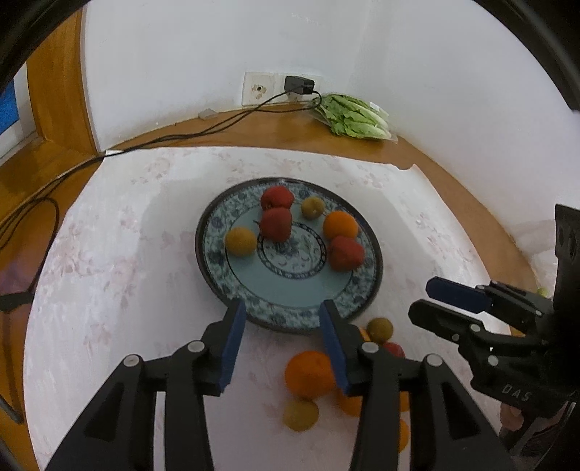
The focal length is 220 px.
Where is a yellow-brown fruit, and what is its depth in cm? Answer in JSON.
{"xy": [240, 241], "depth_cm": 17.9}
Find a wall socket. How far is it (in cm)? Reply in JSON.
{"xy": [260, 85], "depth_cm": 42.3}
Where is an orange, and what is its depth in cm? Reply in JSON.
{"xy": [309, 376], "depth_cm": 12.0}
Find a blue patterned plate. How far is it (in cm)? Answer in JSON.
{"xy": [285, 282], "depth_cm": 18.7}
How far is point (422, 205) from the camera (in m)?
0.315
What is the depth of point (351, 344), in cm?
8.0
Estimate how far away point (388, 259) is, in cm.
23.2
